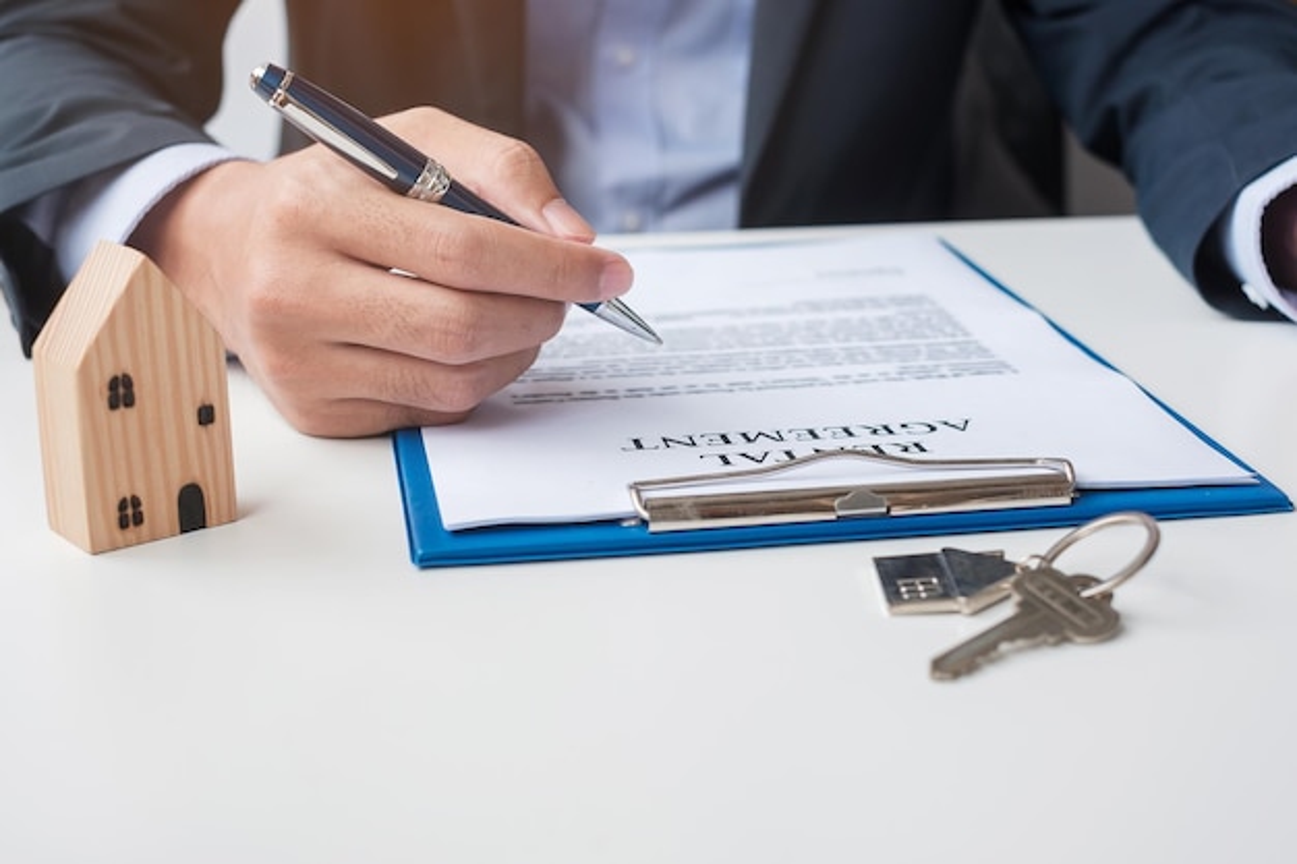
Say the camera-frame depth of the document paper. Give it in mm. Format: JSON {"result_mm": 645}
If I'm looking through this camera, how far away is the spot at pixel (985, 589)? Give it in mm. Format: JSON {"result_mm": 527}
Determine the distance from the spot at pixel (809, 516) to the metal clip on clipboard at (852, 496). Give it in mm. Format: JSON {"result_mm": 12}
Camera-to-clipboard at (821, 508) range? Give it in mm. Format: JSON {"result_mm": 563}
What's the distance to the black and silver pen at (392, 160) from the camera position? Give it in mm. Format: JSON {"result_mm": 582}
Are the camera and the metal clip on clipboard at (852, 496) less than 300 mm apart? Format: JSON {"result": false}
